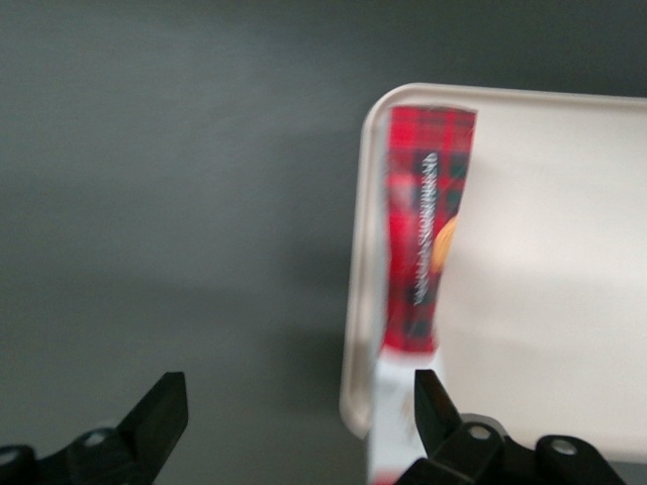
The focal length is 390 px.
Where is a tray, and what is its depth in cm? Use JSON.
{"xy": [546, 253], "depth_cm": 29.5}
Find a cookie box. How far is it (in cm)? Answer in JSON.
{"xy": [425, 253], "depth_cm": 20.9}
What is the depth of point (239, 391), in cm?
31.9
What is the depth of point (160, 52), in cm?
27.8
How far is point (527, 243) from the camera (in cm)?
29.4
